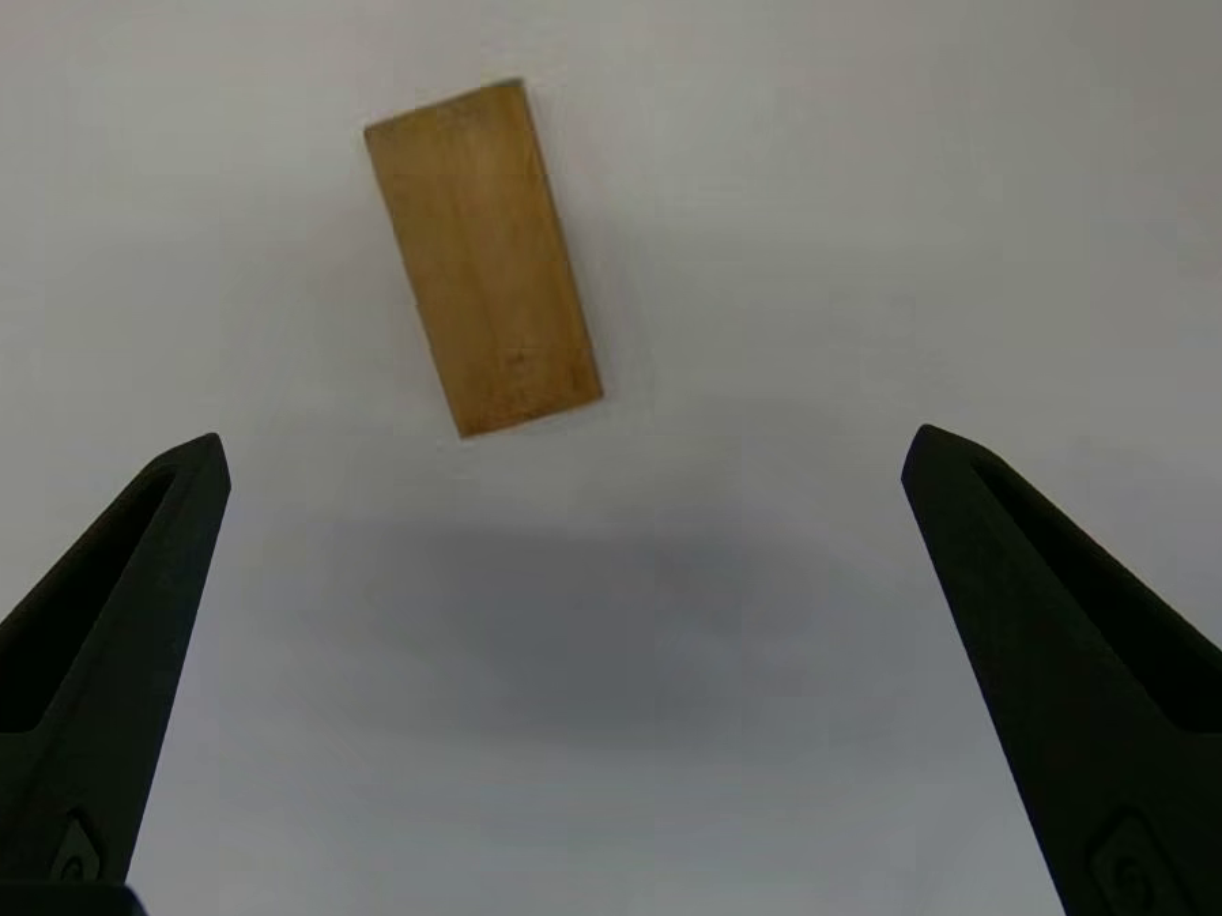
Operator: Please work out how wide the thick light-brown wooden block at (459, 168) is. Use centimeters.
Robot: My estimate is 3.2 centimeters.
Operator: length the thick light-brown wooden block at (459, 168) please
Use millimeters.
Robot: It's about 64 millimeters long.
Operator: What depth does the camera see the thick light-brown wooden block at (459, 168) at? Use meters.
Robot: About 0.174 meters.
